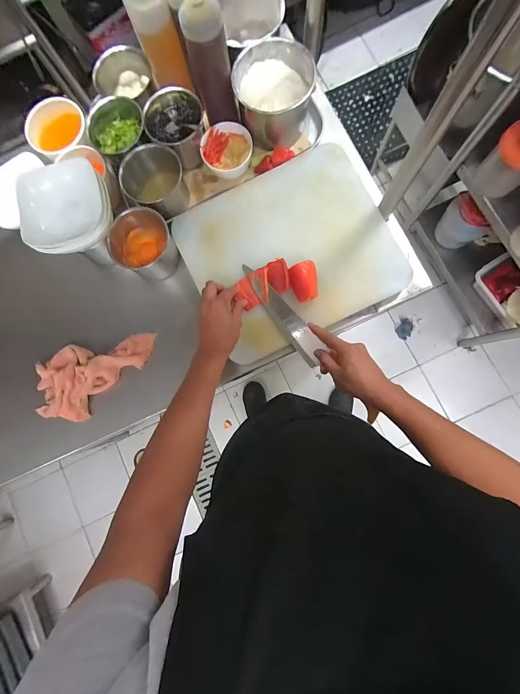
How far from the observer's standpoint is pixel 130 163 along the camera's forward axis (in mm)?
552

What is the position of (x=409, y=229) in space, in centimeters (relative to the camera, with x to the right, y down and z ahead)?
(70.9, -55.3, 137.5)

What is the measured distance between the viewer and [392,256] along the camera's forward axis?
0.566 metres

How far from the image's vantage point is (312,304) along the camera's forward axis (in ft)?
1.836

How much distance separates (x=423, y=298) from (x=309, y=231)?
41.98 inches

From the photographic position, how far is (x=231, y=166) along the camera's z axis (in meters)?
0.612

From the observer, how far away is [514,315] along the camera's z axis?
108.1 centimetres

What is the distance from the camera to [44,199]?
493 mm

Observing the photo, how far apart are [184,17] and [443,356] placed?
1462 millimetres

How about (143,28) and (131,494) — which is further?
(143,28)

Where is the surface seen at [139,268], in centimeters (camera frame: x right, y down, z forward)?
(-23.9, -15.6, 57.7)

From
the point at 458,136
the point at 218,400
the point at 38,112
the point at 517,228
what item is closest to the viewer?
the point at 38,112

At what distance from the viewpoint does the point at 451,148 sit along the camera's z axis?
101.2cm

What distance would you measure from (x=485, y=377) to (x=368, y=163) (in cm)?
119.9

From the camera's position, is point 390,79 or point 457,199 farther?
point 390,79

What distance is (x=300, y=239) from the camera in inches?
22.85

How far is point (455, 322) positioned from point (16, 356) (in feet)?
5.927

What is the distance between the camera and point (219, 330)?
0.482 meters

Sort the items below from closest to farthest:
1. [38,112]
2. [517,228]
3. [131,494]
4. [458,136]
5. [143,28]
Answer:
1. [131,494]
2. [143,28]
3. [38,112]
4. [517,228]
5. [458,136]

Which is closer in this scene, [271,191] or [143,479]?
[143,479]

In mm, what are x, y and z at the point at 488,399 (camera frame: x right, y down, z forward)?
(1073, 247, 1367)

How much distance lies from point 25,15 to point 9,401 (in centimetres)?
126.6

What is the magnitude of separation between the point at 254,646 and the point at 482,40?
537mm
